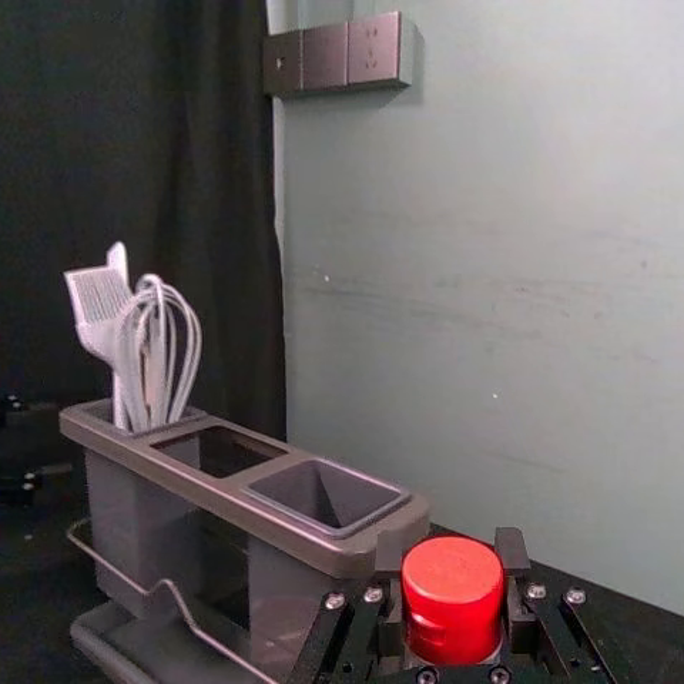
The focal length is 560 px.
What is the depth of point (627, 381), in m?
0.699
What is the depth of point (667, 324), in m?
0.664
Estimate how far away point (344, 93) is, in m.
0.851
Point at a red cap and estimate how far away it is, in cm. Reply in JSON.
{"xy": [452, 583], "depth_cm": 13.4}
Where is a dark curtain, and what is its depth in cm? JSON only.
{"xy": [114, 184], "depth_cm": 81.1}
